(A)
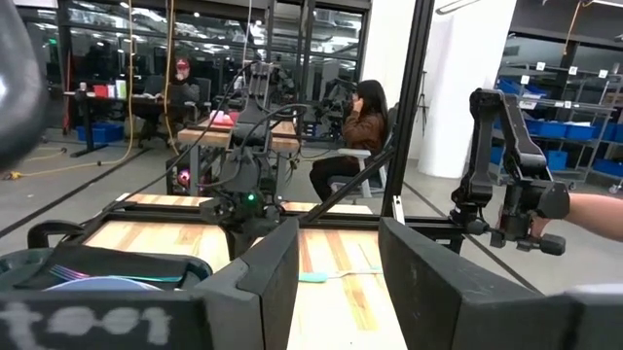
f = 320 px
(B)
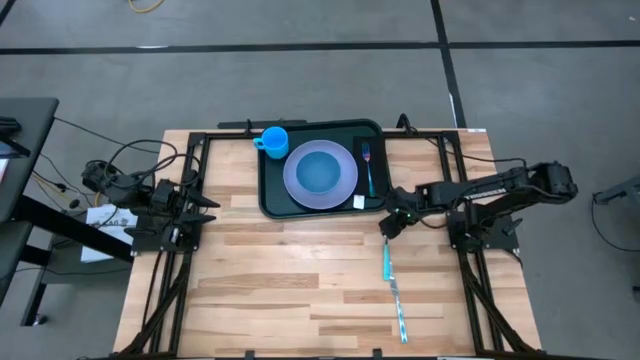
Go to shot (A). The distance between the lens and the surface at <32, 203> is 8.2 feet.
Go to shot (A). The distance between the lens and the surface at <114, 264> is 1.8 feet.
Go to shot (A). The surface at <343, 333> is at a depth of 1.6 feet.
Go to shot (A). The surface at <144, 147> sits 13.7 feet from the camera.
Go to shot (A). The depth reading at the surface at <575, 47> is 13.3 feet.
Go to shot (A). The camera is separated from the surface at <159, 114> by 12.4 feet.
